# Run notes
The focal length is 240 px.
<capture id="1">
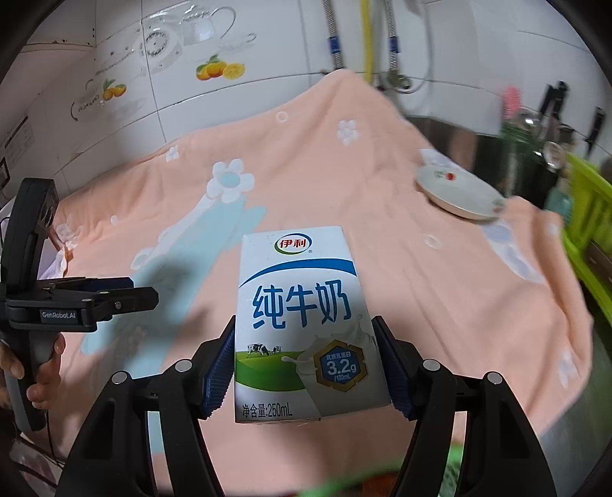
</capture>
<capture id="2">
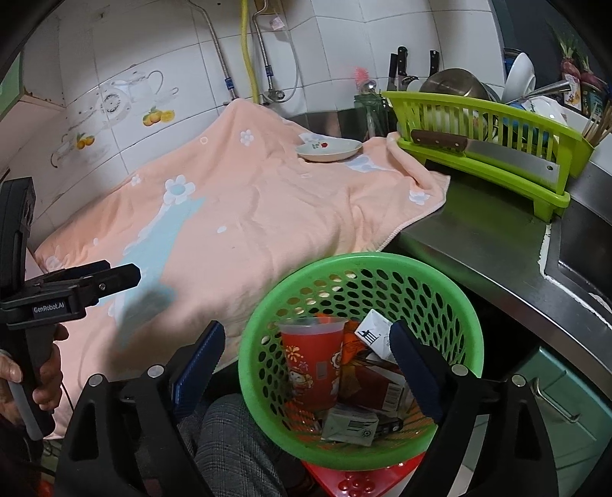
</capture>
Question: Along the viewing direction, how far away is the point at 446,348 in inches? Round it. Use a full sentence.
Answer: Seen from the camera, the point at 446,348 lies at a depth of 10 in.

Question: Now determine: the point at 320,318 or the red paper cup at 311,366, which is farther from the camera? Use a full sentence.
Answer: Of the point at 320,318 and the red paper cup at 311,366, the one farther from the camera is the point at 320,318.

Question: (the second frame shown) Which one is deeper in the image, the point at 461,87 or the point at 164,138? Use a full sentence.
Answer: Comparing how far the point at 164,138 and the point at 461,87 are from the camera, the farther is the point at 164,138.

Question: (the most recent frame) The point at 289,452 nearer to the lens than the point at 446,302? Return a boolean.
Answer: true

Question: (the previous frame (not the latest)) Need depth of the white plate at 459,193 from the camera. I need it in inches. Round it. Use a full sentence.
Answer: In camera coordinates, the white plate at 459,193 has a depth of 14 in.

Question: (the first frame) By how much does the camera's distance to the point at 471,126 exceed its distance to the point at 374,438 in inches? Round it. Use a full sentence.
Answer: The distance from the camera to the point at 471,126 minus the distance to the point at 374,438 comes out to 9 in.

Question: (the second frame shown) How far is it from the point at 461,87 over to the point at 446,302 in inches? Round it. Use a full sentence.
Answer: The point at 461,87 and the point at 446,302 sit about 17 in from each other.

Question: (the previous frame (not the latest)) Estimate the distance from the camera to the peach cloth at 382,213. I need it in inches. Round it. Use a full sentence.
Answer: The depth at the peach cloth at 382,213 is 13 in.

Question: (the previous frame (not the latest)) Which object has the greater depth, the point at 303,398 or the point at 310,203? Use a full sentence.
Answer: Out of the point at 303,398 and the point at 310,203, the one further from the camera is the point at 310,203.

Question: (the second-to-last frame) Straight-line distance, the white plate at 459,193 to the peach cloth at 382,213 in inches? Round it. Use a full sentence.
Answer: The white plate at 459,193 and the peach cloth at 382,213 are 7 in apart.

